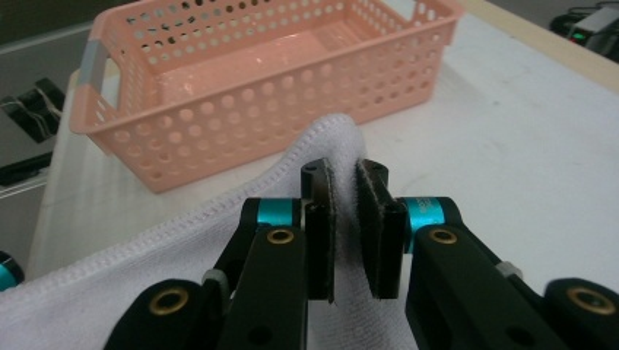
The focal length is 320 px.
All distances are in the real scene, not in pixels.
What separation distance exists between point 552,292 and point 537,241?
17.7 cm

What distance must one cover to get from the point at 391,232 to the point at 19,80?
2.59 m

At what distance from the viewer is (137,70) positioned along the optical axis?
1.158ft

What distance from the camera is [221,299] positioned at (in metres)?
0.06

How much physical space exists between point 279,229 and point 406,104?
0.805 ft

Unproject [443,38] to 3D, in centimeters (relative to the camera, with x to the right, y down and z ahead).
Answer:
(10.5, -10.7, 24.5)

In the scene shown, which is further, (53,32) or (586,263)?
(53,32)

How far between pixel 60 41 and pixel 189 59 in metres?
2.53

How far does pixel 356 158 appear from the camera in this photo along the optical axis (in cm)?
13.1

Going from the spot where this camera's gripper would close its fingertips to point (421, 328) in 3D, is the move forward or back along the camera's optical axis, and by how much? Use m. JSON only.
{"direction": "back", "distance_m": 0.042}

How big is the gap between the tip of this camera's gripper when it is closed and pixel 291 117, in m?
0.15

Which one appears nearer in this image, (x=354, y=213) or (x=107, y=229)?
(x=354, y=213)

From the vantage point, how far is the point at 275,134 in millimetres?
258

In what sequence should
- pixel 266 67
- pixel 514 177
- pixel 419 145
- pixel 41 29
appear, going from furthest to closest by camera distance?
pixel 41 29 → pixel 266 67 → pixel 419 145 → pixel 514 177

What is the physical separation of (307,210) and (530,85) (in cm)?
31.3

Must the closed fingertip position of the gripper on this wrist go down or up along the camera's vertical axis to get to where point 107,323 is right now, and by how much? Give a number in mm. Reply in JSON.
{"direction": "down", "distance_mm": 74}

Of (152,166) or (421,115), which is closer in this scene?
(152,166)

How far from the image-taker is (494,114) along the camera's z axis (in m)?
0.28

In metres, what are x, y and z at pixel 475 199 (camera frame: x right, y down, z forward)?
(0.119, 0.017, 0.225)

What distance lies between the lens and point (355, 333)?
0.351ft

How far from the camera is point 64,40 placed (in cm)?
220.9

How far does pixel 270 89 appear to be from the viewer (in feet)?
0.74

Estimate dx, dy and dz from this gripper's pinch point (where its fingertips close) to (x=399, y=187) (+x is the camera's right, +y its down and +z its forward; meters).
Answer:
(0.060, 0.001, 0.128)

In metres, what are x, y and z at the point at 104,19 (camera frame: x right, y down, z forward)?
(-0.207, -0.159, 0.318)

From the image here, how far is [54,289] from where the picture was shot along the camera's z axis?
0.16 m

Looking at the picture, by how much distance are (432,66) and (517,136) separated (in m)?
0.09

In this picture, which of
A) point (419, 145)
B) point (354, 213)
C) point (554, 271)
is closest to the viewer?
point (354, 213)
